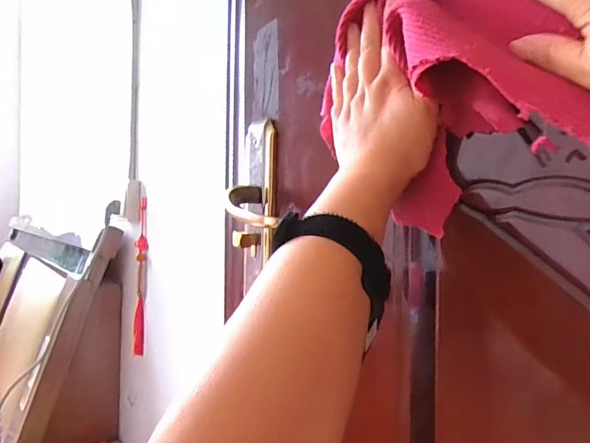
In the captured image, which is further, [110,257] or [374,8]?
[110,257]

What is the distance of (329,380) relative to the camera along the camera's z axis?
181 mm

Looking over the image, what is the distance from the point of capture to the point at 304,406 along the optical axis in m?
0.17

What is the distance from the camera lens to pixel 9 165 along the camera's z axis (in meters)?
2.35

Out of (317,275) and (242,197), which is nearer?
(317,275)

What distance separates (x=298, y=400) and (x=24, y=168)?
2.82 meters

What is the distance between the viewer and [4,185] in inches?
92.59

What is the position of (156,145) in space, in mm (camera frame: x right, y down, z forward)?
(-297, -163, 889)

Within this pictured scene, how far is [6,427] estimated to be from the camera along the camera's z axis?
0.95 metres

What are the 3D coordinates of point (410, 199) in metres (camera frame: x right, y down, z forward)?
(0.085, -0.016, 0.306)

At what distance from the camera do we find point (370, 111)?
0.31 metres

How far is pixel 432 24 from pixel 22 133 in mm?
2719

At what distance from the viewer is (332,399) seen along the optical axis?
179 millimetres

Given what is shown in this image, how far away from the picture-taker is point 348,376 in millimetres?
192

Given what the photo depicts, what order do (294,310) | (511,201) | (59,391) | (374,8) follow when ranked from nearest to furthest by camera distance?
(294,310) < (374,8) < (511,201) < (59,391)

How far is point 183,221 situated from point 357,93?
70.7cm

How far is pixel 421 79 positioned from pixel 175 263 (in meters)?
0.78

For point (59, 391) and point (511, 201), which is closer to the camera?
point (511, 201)

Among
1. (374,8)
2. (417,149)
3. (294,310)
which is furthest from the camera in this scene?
(374,8)

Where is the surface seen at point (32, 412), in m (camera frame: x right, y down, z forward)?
(-0.561, 0.408, 0.888)

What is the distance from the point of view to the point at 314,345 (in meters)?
0.18

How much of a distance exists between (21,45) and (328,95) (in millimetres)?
2650

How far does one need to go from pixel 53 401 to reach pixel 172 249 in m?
0.41
